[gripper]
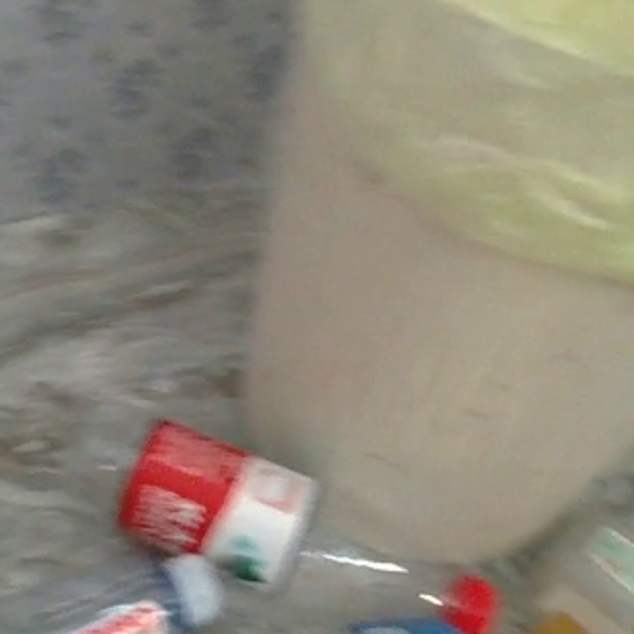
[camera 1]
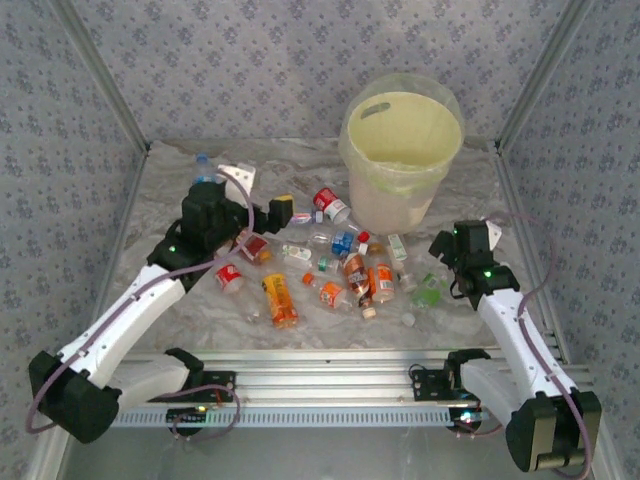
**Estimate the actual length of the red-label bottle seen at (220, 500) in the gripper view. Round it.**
3 inches

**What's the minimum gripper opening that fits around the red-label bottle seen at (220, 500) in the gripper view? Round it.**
2 inches

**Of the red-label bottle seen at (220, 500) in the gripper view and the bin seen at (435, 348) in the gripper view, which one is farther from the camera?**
the red-label bottle

